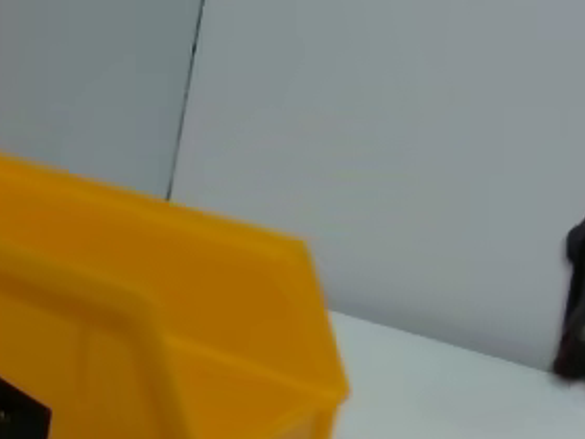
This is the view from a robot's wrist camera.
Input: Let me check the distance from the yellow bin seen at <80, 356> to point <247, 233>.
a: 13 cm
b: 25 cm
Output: a
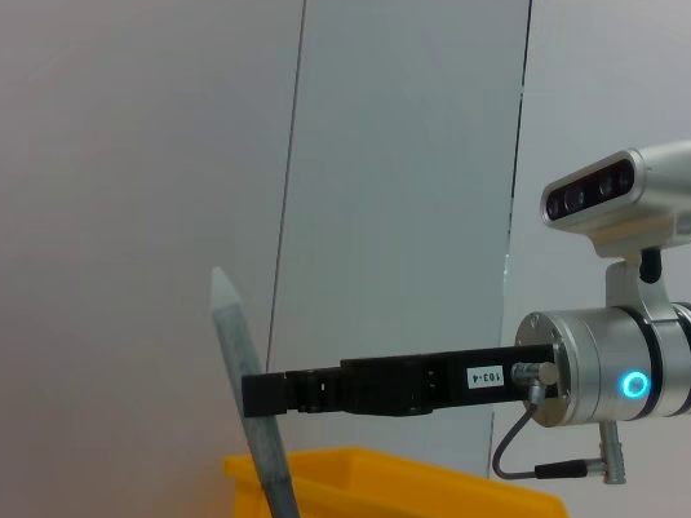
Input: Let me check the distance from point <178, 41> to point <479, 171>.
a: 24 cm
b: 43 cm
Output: b
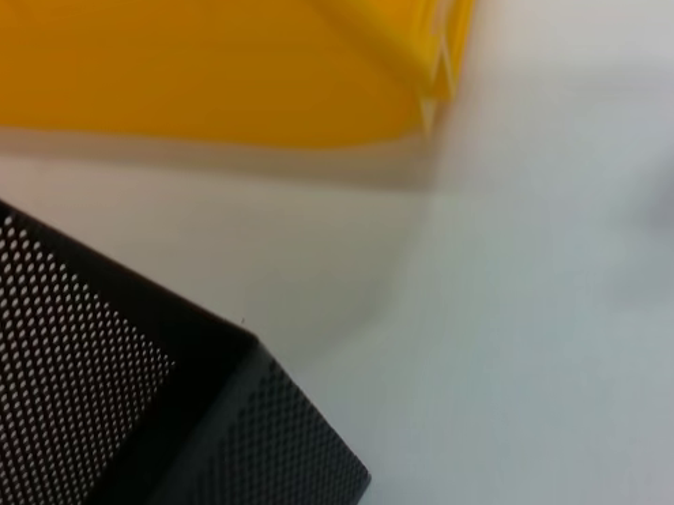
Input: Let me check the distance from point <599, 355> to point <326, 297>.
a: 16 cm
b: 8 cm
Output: b
